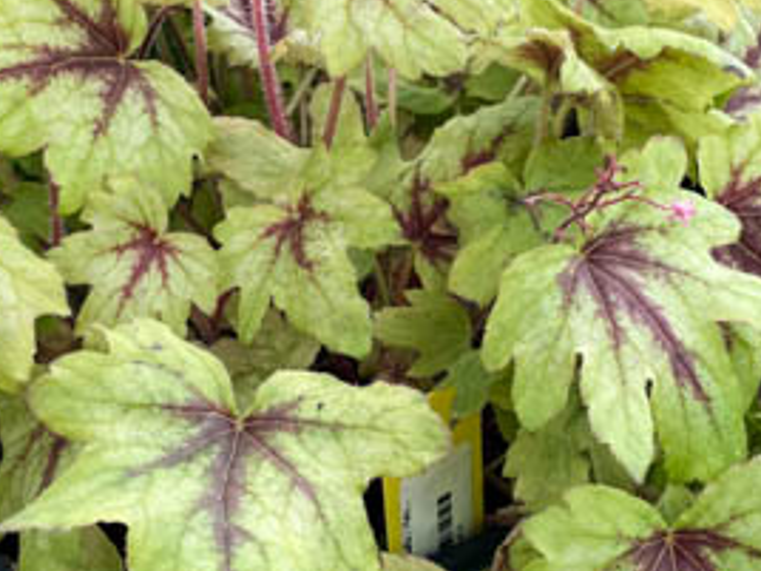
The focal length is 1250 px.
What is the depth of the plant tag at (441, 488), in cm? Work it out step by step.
Endpoints: (433, 391), (432, 556)
True span ≈ 5.0 cm
Span in the image = √((433 - 432)² + (556 - 391)²) = 165 px
Distance = focal length × true span / span in the image = 1250 × 5.0 / 165 = 37.9 cm
